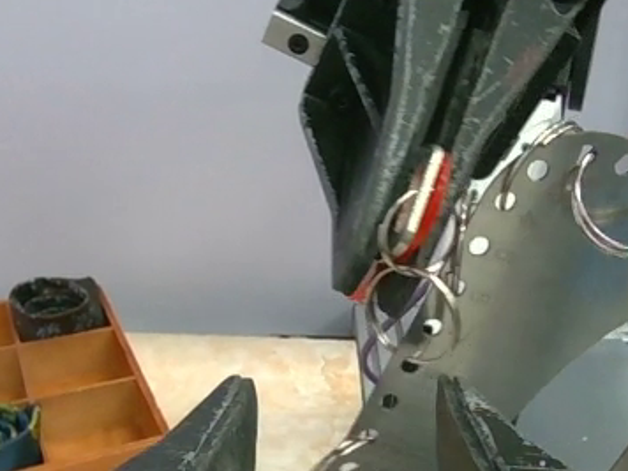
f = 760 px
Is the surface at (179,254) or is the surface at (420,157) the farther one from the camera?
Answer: The surface at (179,254).
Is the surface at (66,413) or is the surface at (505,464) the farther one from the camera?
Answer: The surface at (66,413).
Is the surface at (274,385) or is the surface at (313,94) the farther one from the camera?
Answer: The surface at (274,385).
